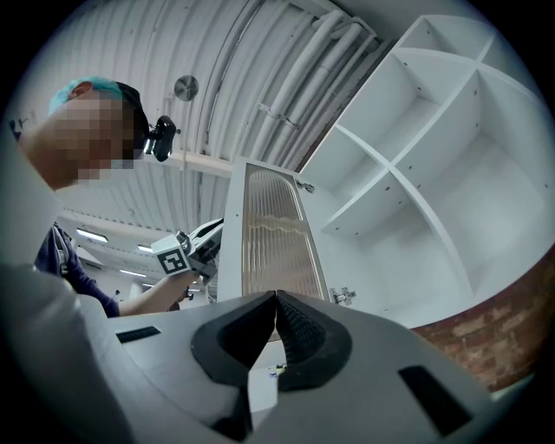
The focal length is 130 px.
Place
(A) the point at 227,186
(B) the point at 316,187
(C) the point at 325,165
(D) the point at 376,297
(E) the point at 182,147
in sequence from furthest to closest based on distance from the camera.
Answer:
(A) the point at 227,186, (E) the point at 182,147, (B) the point at 316,187, (C) the point at 325,165, (D) the point at 376,297

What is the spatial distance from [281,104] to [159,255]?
110.7 centimetres

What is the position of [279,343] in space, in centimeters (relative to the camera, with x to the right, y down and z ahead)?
(0.2, 22.7, 19.7)

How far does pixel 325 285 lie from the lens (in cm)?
31.4

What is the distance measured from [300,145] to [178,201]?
198.9 centimetres

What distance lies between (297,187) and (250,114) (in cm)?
115.3

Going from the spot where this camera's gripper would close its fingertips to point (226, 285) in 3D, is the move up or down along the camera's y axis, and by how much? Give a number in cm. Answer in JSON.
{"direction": "down", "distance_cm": 6.3}

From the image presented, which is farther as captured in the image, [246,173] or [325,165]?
[325,165]

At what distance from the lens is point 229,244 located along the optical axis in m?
0.278

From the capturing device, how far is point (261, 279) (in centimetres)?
26.6

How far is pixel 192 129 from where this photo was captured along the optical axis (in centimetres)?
105.9

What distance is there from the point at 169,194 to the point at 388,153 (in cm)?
248.4

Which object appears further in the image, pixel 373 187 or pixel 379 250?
pixel 379 250

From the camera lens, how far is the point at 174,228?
2.333 metres

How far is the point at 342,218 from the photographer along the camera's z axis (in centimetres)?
38.3

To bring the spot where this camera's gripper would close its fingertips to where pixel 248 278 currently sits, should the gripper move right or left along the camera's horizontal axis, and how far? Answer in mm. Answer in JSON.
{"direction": "left", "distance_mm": 55}

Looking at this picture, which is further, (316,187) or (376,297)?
(316,187)

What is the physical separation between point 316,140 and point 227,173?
1005 mm

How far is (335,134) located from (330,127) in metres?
0.649

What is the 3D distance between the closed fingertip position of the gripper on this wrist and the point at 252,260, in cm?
18.5

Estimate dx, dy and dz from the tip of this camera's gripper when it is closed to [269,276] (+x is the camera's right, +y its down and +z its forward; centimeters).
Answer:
(-1.4, 6.2, 17.1)

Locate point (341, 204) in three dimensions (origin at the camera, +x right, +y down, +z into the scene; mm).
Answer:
(318, -101, 625)

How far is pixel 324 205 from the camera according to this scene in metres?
0.543

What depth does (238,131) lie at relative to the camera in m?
1.198

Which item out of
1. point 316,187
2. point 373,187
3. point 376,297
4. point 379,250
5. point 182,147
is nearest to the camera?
point 373,187

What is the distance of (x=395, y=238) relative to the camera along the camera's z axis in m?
0.378

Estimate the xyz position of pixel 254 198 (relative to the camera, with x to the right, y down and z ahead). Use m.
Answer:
(-0.073, -0.079, 0.392)
